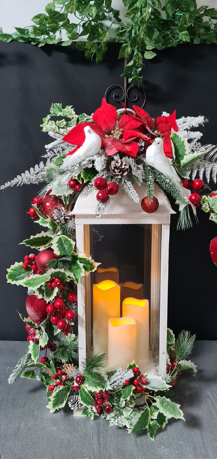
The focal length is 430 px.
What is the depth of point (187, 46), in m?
1.311
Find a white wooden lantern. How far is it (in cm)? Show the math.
Location: (132, 265)
Edges: (120, 189), (142, 371)
Size in the image = sqrt((142 - 120)^2 + (371 - 189)^2) = 183 px
True size ≈ 46.3 cm
Distance from the camera = focal length * true size / size in the image = 430 * 46.3 / 183 = 108.8 cm
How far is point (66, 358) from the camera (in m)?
1.177
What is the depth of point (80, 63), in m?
1.318
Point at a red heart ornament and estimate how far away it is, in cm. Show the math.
Location: (36, 308)
Edges: (31, 294), (40, 321)
Size in the image = sqrt((40 - 31)^2 + (321 - 294)^2) = 28 px
True size ≈ 7.5 cm
Distance from the camera = focal length * true size / size in the image = 430 * 7.5 / 28 = 115.2 cm
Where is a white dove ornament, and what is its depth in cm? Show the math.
Location: (164, 165)
Edges: (151, 145), (195, 213)
Size in the image = sqrt((195 - 151)^2 + (213 - 145)^2) = 81 px
True size ≈ 18.5 cm
Distance from the camera = focal length * true size / size in the image = 430 * 18.5 / 81 = 98.2 cm
